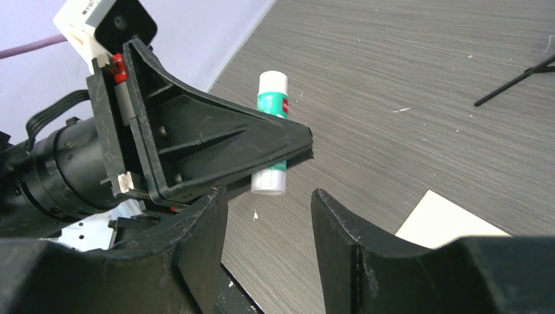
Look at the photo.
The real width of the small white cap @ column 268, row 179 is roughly 0.7 inches.
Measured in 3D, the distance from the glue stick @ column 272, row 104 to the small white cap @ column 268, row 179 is 1.7 inches.
